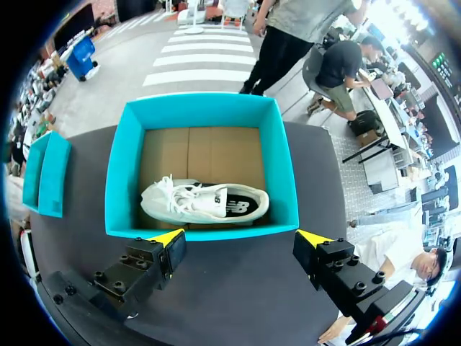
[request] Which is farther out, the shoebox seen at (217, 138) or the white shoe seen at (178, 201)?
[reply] shoebox
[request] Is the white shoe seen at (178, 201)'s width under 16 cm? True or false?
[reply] true
